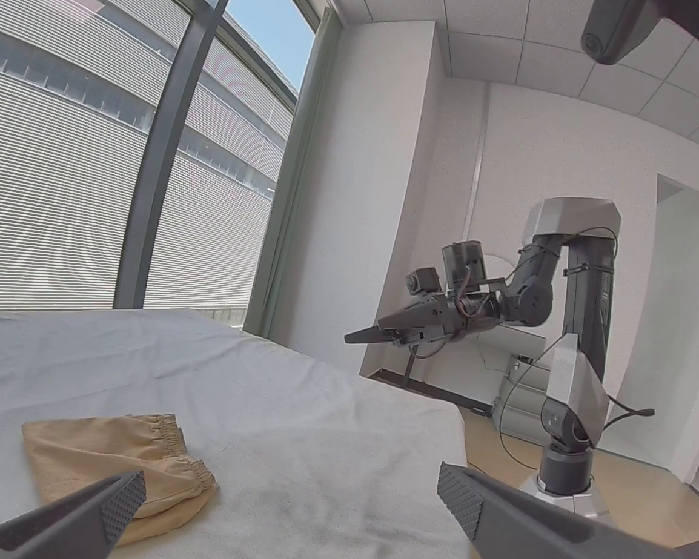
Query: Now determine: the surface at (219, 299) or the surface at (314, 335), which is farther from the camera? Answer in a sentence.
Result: Of the surface at (219, 299) and the surface at (314, 335), the more distant from the viewpoint is the surface at (314, 335).
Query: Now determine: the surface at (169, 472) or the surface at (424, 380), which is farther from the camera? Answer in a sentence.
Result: Of the surface at (169, 472) and the surface at (424, 380), the more distant from the viewpoint is the surface at (424, 380).
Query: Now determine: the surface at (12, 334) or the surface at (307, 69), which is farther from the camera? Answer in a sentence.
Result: Of the surface at (12, 334) and the surface at (307, 69), the more distant from the viewpoint is the surface at (307, 69).
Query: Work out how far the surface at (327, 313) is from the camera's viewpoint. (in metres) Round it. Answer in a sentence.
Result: The surface at (327, 313) sits 2.2 m from the camera.
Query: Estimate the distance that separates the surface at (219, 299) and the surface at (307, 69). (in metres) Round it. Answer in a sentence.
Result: Between the surface at (219, 299) and the surface at (307, 69), the distance is 1.9 m.
